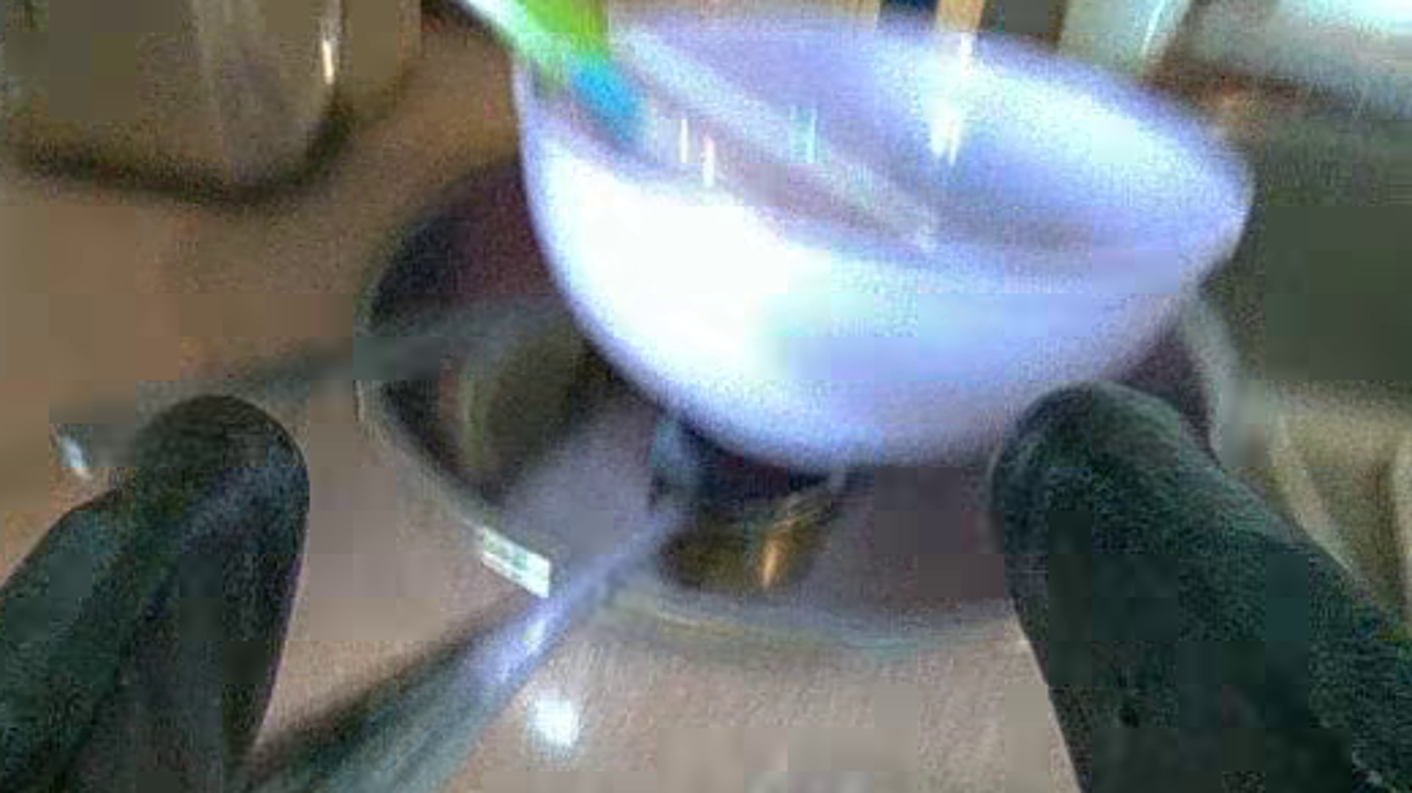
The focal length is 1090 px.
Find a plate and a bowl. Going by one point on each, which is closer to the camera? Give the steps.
Plate: pixel (585, 492), depth ≈ 22.0 cm
Bowl: pixel (867, 262), depth ≈ 16.5 cm
Comparison: 16.5 < 22.0
Answer: bowl
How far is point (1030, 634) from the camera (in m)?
0.093
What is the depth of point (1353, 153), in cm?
40.5
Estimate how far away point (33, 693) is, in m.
0.061
